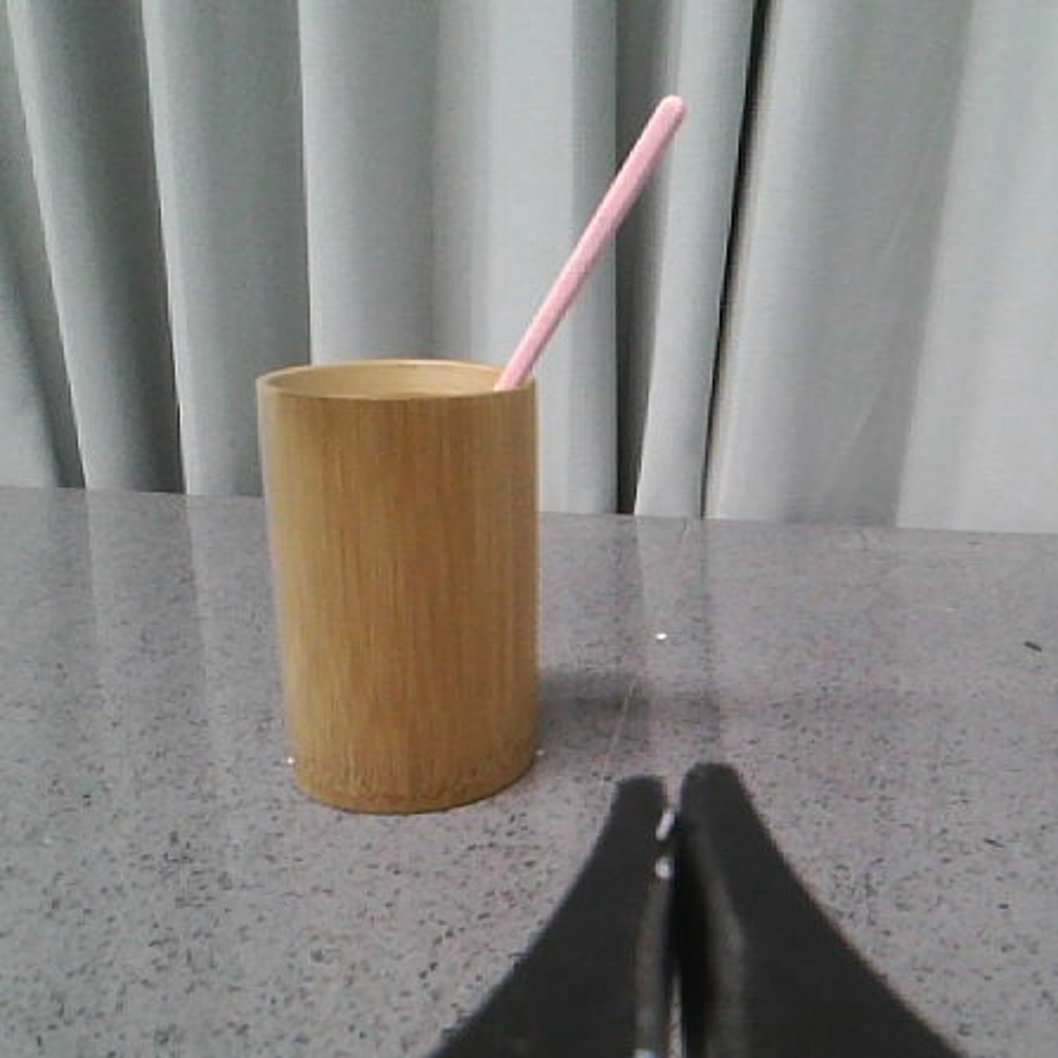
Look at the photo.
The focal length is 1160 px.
What does the tall tan bamboo cylinder at column 394, row 460 measure across (millimeters)?
77 mm
So how long's the tall tan bamboo cylinder at column 394, row 460 (millimeters)?
148 mm
I'd like to know the distance between the tall tan bamboo cylinder at column 394, row 460 and the thin pale pink chopstick at column 668, row 117. [millimeters]
122 mm
